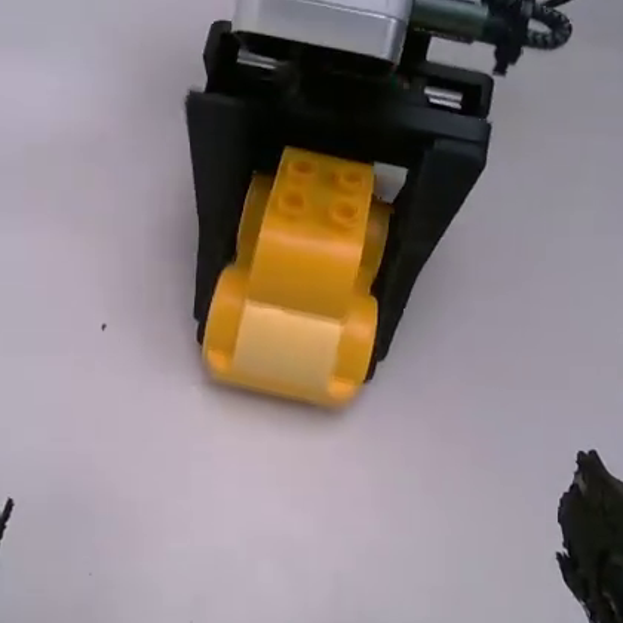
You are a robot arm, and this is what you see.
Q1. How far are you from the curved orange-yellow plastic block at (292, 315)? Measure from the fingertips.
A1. 0.096 m

